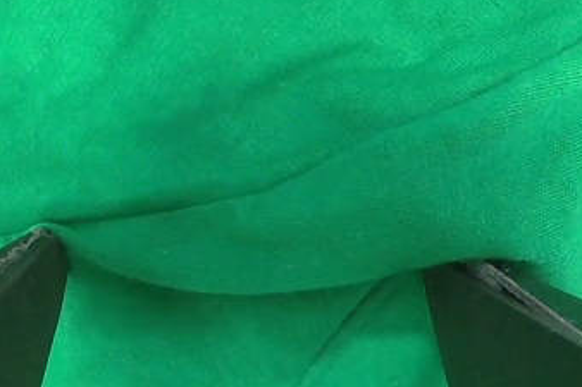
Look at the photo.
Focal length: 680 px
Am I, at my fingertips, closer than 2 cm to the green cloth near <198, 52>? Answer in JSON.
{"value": false}

